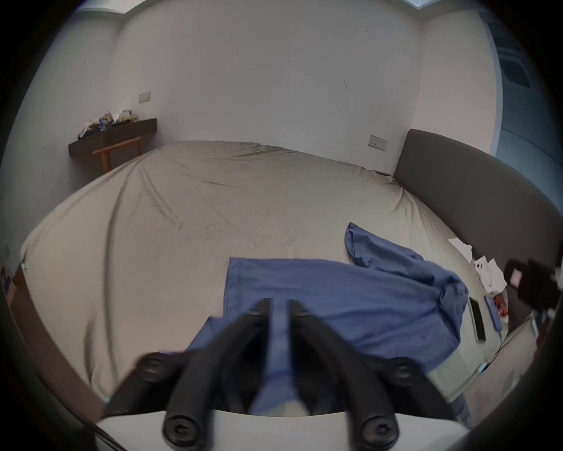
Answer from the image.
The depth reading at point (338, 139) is 117.9cm.
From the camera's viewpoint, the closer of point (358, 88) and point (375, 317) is point (375, 317).
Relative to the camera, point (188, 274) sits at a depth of 24.8cm.
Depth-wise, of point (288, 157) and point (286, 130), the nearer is point (288, 157).
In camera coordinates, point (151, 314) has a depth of 17.3cm.
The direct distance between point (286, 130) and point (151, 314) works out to 135.0cm.
